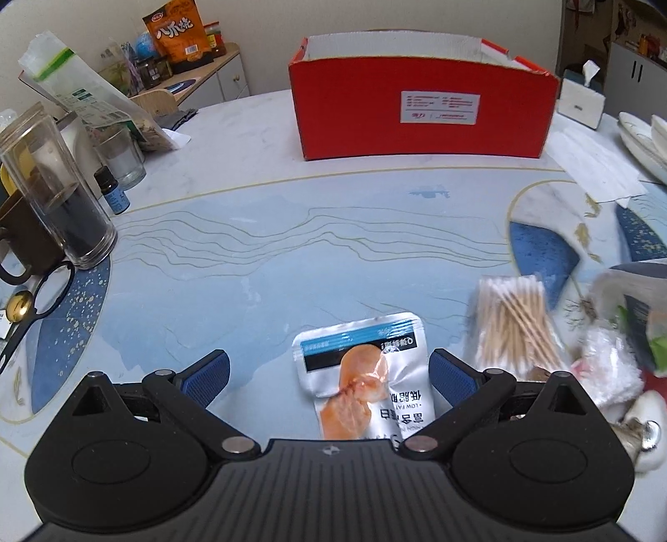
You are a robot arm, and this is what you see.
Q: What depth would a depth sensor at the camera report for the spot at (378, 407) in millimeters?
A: The estimated depth of the spot at (378, 407) from the camera is 143 millimeters.
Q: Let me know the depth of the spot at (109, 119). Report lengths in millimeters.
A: From where the picture was taken, the spot at (109, 119) is about 308 millimeters away.
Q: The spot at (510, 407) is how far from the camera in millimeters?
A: The distance between the camera and the spot at (510, 407) comes out to 79 millimeters.
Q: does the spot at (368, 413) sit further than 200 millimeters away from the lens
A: No
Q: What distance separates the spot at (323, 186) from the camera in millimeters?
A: The depth of the spot at (323, 186) is 283 millimeters.
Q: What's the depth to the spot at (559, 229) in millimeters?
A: The distance between the lens and the spot at (559, 229) is 220 millimeters.
